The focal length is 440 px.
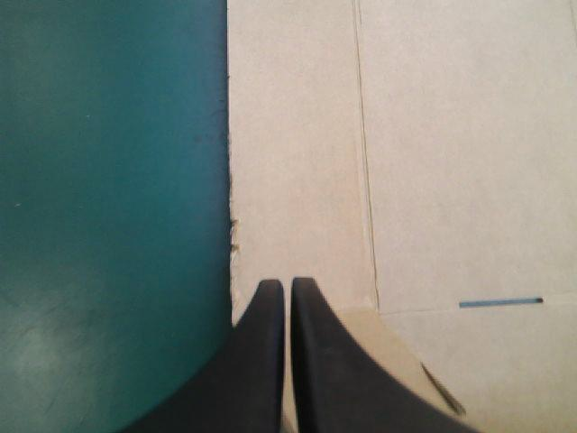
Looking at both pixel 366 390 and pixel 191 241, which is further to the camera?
pixel 191 241

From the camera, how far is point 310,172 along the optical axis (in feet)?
1.019

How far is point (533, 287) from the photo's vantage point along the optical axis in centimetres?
30.9

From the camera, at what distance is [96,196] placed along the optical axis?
11.68 inches

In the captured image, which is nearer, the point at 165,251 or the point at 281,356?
the point at 281,356

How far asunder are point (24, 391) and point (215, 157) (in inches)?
7.25

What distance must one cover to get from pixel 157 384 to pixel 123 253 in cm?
8.5

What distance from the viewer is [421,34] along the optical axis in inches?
13.21

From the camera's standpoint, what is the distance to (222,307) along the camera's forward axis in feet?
0.953

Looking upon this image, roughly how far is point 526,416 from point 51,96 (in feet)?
1.245

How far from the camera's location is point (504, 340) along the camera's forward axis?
300 mm

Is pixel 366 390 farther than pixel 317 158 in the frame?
No

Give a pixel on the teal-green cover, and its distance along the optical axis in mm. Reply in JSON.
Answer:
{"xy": [108, 180], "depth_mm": 299}

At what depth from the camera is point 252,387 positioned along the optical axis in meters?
0.070

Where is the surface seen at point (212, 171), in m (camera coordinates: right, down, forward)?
(-0.050, -0.015, 0.307)

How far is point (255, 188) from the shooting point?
12.03 inches

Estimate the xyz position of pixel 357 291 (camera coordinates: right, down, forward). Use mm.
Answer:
(48, 66, 299)

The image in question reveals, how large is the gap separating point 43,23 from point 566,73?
383 millimetres
